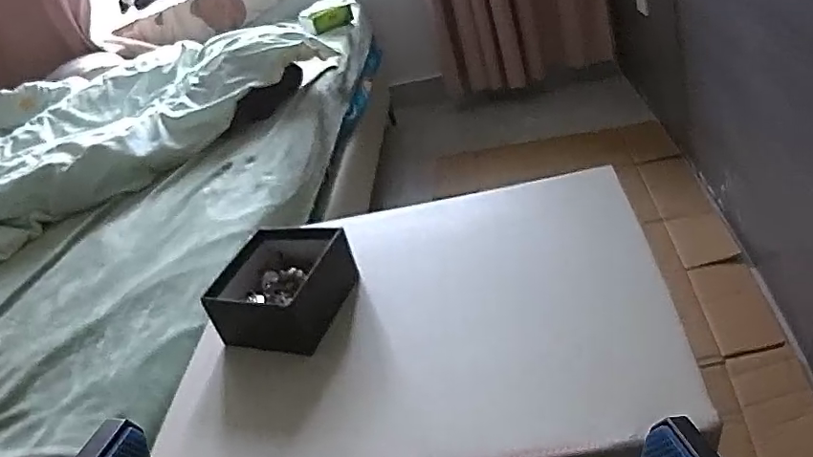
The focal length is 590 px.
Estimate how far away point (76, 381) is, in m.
0.565
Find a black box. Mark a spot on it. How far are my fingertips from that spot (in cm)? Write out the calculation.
Where the fingertips would meet: at (397, 419), depth ≈ 12.9 cm
Black box: at (280, 329), depth ≈ 49.7 cm
Ahead = object depth - fingertip depth = 49.7 - 12.9 = 36.8 cm
Right of the fingertips ≈ -9.7 cm
Down from the fingertips ≈ 2.6 cm
Straight-line distance = sqrt(ahead^2 + right^2 + down^2) = sqrt(36.8^2 + (-9.7)^2 + 2.6^2) = 38.1 cm
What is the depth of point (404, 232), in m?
0.625
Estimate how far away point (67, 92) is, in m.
1.487
